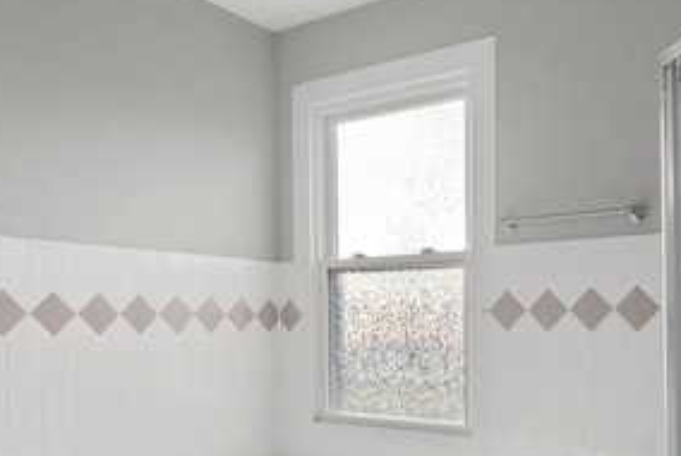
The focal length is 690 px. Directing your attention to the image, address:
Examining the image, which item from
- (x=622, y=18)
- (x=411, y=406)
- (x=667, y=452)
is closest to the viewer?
(x=667, y=452)

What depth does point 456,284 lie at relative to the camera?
269 centimetres

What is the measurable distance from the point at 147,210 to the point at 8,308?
617 millimetres

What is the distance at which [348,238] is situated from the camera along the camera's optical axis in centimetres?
309

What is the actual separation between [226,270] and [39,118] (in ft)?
2.88

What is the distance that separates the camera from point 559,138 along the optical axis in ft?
7.88

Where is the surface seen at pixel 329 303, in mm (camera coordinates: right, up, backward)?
(-32, -338, -3045)

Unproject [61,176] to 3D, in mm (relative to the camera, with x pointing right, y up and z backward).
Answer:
(-903, 154, -2511)

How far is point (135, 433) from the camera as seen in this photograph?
8.49ft

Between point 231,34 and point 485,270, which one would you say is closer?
point 485,270

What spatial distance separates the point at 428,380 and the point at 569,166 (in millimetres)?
1003

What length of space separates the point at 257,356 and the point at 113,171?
0.96m

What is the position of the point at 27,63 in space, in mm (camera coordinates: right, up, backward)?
(-972, 505, -2472)

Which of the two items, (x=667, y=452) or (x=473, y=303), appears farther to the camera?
(x=473, y=303)

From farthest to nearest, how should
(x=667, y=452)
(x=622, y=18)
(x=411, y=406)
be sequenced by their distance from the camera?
(x=411, y=406), (x=622, y=18), (x=667, y=452)

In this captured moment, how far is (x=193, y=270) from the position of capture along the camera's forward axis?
2.85 metres

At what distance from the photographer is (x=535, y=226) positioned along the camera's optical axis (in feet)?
7.92

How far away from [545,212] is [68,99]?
1.67m

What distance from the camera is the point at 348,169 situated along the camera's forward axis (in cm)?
312

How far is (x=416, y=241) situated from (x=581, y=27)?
101 centimetres

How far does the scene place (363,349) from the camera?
9.70 feet

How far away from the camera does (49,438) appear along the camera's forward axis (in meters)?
2.36

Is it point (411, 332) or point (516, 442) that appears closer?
point (516, 442)
